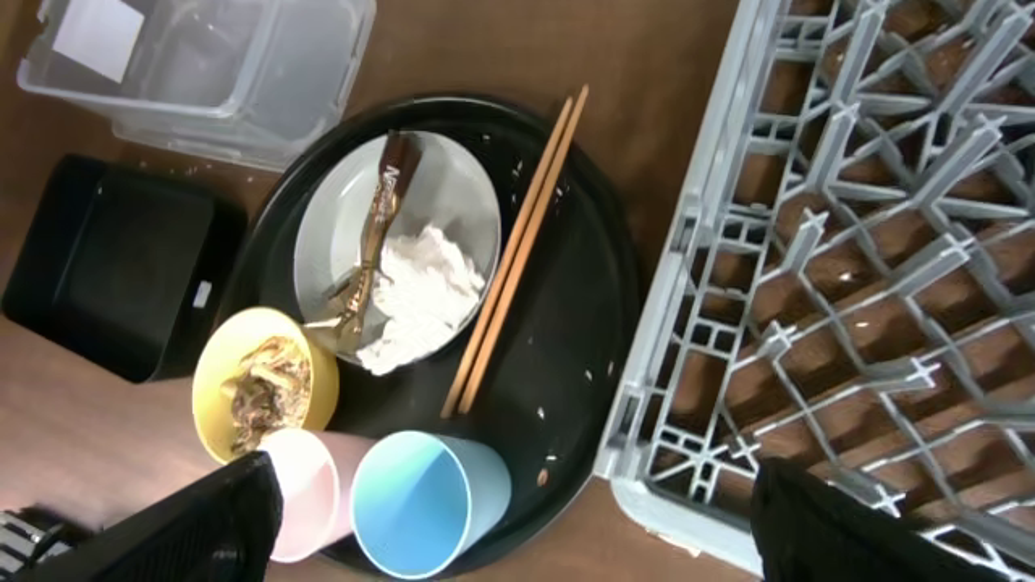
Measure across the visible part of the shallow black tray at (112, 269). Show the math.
Physical size ≈ 19.9 cm
Edges: (87, 359), (160, 176)
Size in pixels = √((160 - 87)² + (359 - 176)²) = 197 px
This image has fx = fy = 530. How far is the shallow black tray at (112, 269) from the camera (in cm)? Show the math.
Depth = focal length × physical size / size in pixels = 530 × 19.9 / 197 = 53.5 cm
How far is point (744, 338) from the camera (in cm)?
31.5
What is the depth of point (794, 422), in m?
0.298
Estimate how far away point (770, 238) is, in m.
0.311
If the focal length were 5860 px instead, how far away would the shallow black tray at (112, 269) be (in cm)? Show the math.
Depth = focal length × physical size / size in pixels = 5860 × 19.9 / 197 = 591.9 cm
